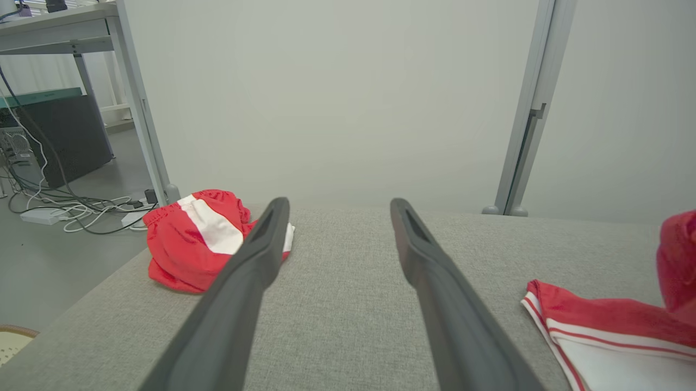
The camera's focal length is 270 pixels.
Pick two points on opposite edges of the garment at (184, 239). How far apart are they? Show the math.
True size ~ 13.5 cm
Opposite edges: (154, 280), (223, 190)
Size in the image = sqrt((223 - 154)**2 + (280 - 190)**2) = 113 px
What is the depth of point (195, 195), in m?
0.353
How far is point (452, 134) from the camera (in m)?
0.638
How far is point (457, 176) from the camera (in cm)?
67.9
